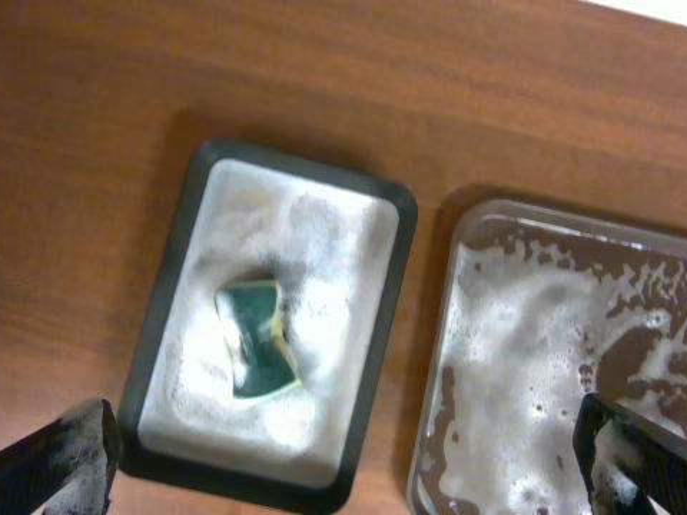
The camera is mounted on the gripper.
lateral move to align with the green sponge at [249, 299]: Left: 8 cm
L/R of the foamy tray at [286, 219] w.r.t. gripper: Left
forward gap from the jaw tips along the approach axis to the foamy tray at [286, 219]: 31 cm
